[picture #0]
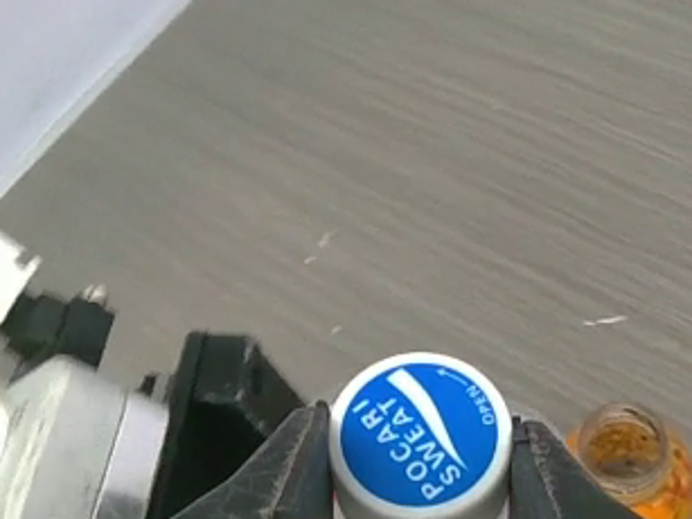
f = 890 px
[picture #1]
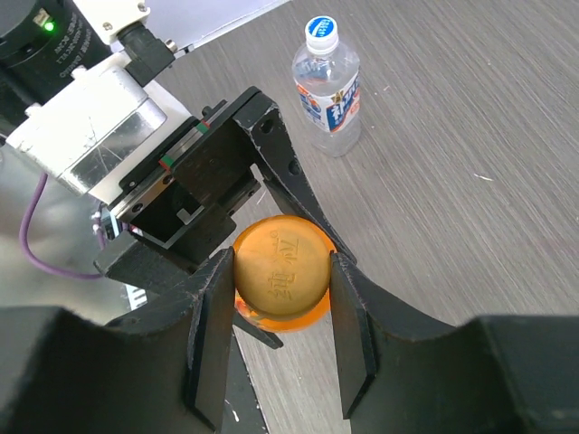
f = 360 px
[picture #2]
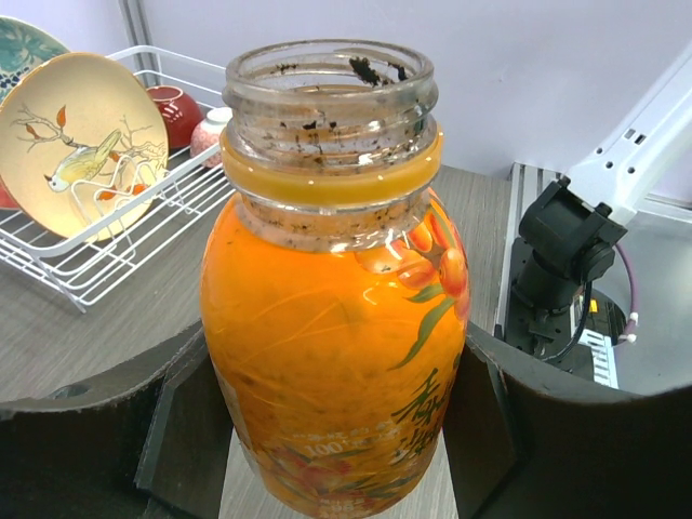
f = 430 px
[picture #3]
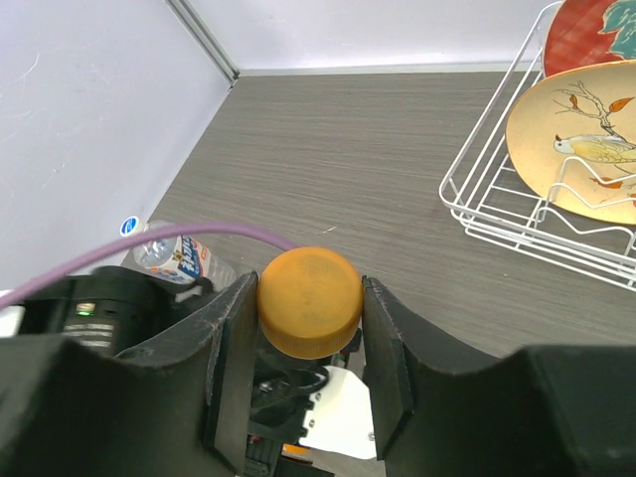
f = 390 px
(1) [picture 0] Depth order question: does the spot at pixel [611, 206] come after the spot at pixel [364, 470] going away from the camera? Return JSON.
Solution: {"answer": true}
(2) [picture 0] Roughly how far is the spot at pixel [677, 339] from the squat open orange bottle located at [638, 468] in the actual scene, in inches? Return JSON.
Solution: {"answer_in": 6.1}
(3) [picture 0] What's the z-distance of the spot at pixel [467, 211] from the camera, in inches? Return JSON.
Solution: {"answer_in": 21.8}
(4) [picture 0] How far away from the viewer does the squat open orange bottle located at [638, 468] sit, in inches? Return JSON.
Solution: {"answer_in": 13.2}
